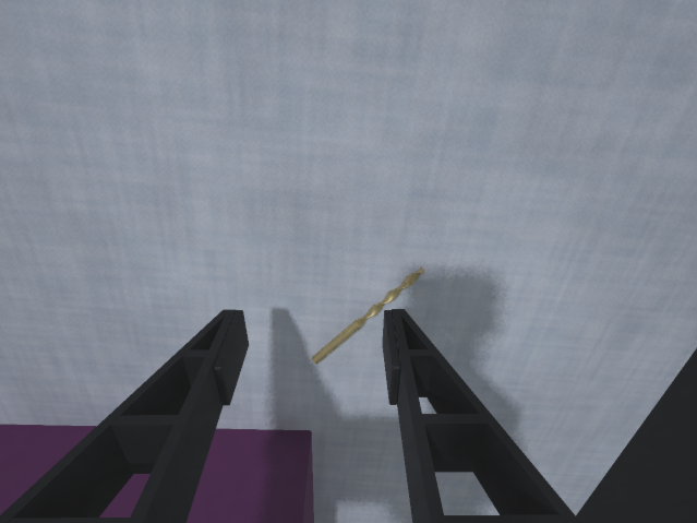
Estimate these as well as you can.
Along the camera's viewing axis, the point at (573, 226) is 0.139 m out.
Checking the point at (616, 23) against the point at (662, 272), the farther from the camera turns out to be the point at (662, 272).
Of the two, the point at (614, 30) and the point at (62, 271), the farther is the point at (62, 271).
